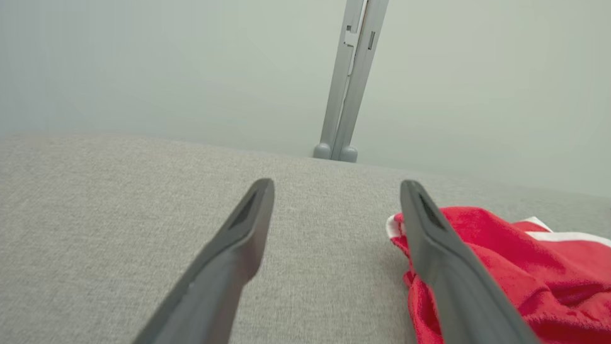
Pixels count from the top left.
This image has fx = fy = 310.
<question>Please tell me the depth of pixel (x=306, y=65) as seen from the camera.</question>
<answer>0.634 m.</answer>
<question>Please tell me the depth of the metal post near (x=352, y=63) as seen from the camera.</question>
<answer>0.635 m.</answer>
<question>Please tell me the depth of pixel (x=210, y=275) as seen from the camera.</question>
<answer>0.070 m.</answer>
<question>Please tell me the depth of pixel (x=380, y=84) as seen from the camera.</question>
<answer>0.661 m.</answer>
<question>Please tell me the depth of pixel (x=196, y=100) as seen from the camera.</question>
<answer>0.666 m.</answer>
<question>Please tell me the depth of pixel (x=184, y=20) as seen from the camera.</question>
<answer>0.583 m.</answer>
